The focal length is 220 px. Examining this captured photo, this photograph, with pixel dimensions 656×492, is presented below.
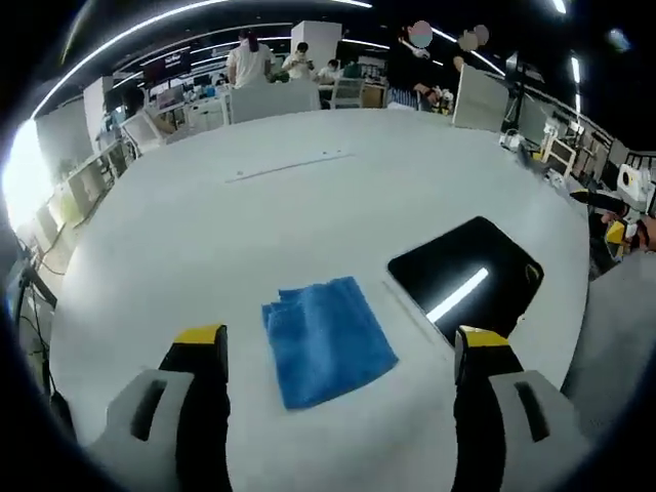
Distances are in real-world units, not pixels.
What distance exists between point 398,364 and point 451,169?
1.635 feet

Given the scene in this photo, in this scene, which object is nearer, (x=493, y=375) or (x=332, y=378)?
(x=493, y=375)

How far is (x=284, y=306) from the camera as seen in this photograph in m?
0.21

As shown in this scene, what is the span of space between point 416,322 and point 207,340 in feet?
0.64

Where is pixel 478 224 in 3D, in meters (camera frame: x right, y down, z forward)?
(0.241, -0.028, 0.311)

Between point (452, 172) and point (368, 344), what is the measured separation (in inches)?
18.80

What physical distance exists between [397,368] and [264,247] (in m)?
0.22

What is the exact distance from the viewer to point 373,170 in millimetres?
452

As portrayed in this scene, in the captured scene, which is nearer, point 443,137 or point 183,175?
point 183,175

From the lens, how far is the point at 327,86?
2472mm

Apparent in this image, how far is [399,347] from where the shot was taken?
7.35 inches

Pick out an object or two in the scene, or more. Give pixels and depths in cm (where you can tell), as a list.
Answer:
- dark mirror (464,279)
- thin white strip (289,166): 46.8 cm
- white table (256,215): 33.3 cm
- blue cleaning cloth (326,340): 17.7 cm

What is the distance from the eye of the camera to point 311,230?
12.10 inches

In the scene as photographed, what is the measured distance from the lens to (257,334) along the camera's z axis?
195mm

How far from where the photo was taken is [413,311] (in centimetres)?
21.2

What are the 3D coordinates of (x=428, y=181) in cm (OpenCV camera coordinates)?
(19.9, -12.8, 42.3)

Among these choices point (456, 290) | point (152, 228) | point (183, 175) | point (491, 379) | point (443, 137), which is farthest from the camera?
point (443, 137)

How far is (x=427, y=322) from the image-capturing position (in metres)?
0.20
